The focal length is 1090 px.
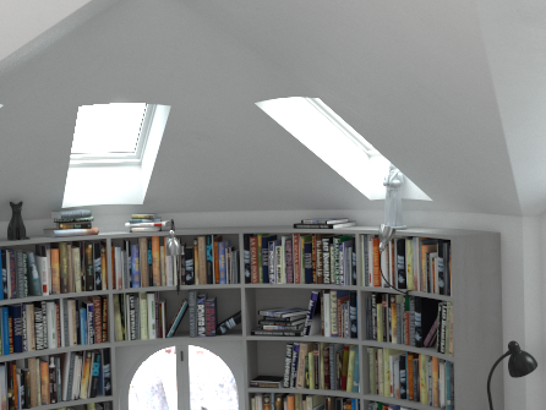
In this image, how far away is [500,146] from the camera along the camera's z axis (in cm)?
541

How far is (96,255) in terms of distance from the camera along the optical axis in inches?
307

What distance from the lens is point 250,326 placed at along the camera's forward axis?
801 centimetres

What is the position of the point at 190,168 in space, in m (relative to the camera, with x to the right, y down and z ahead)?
(-0.57, -0.26, 7.69)

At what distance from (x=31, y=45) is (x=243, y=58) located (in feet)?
7.62

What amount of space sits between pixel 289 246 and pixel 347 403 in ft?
3.87

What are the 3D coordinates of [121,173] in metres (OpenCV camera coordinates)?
(-1.09, -0.23, 8.03)

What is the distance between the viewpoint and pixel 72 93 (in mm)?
6708

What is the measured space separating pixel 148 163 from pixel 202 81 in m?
1.19

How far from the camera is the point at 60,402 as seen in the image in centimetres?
777

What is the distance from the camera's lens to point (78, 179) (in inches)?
312

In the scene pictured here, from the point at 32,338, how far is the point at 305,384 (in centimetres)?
193

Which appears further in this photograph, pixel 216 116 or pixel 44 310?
pixel 44 310

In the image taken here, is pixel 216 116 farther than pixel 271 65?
Yes

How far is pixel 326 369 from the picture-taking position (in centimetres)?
772

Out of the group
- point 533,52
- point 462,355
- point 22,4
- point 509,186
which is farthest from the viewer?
point 462,355

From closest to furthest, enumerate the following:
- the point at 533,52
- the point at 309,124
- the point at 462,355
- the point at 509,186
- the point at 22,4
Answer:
the point at 22,4, the point at 533,52, the point at 509,186, the point at 462,355, the point at 309,124

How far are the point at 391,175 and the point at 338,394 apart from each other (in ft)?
5.26

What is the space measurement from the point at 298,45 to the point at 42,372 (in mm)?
3299

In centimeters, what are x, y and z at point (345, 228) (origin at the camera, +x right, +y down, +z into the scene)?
(51, 16, 763)

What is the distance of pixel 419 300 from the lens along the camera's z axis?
7134 mm

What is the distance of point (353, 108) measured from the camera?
627cm

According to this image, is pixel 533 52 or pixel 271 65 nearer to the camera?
pixel 533 52
